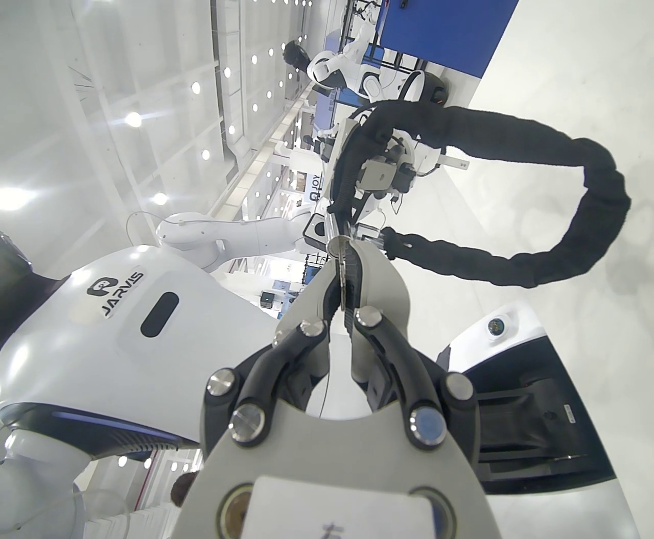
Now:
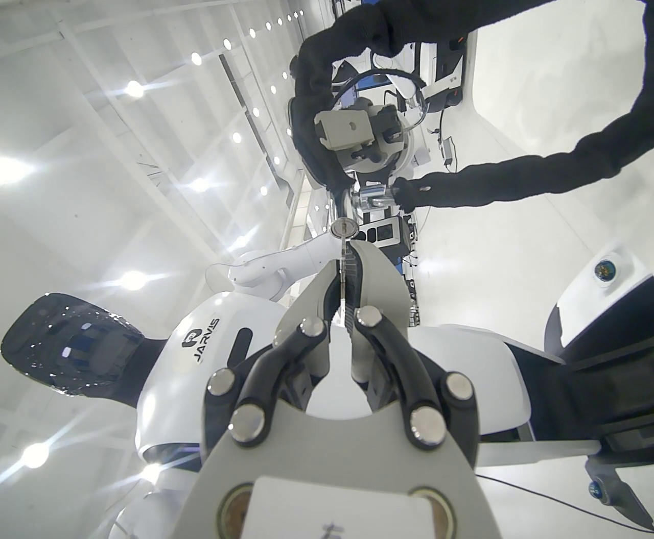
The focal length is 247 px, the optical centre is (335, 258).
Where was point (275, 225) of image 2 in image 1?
[207, 196]
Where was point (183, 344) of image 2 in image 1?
[88, 290]
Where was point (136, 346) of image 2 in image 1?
[18, 277]
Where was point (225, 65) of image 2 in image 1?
[213, 11]
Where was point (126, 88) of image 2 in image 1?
out of view
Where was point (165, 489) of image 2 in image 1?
[22, 456]
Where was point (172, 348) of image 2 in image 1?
[72, 292]
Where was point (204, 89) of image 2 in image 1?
[180, 22]
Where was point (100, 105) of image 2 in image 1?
out of view
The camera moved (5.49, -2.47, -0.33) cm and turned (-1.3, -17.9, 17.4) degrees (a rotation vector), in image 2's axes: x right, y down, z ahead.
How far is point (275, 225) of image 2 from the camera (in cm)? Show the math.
Match in image 1: (207, 196)
Lens distortion: small
With the camera's turn undone = (207, 196) rotated by (1.3, 17.9, -17.4) degrees = (281, 223)
Parallax in x = 281 - 275 = 6 px, too small to triangulate
Depth ≈ 581.2 cm
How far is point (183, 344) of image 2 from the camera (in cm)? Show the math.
Match in image 1: (88, 290)
Lens distortion: too large to triangulate
Depth ≈ 38.8 cm
